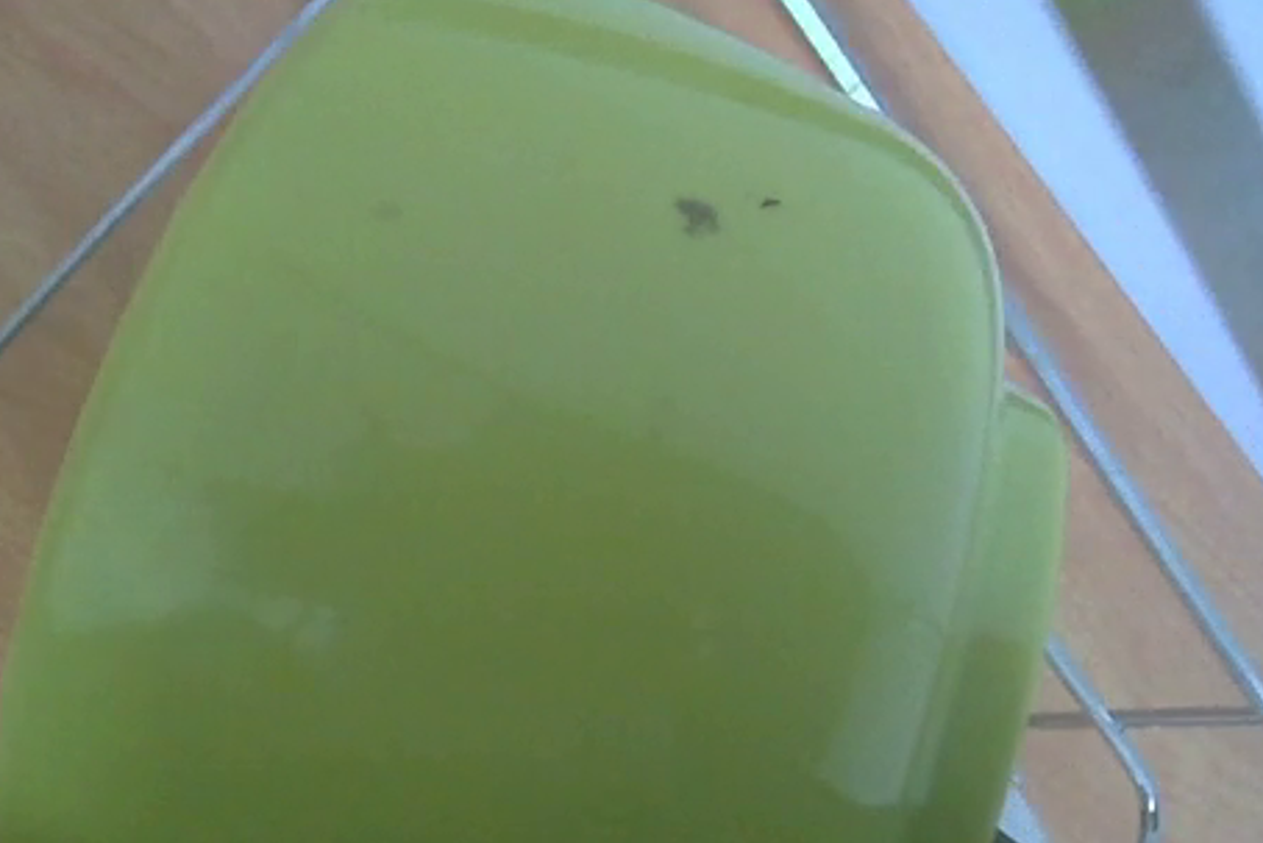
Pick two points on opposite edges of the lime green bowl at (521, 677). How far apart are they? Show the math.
Physical span ≈ 6.1 cm
Opposite edges: (64, 472), (1020, 729)
Apparent span = √((1020 - 64)² + (729 - 472)²) = 990 px
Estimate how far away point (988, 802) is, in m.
0.071
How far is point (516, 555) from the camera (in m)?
0.059
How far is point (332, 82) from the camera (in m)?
0.065
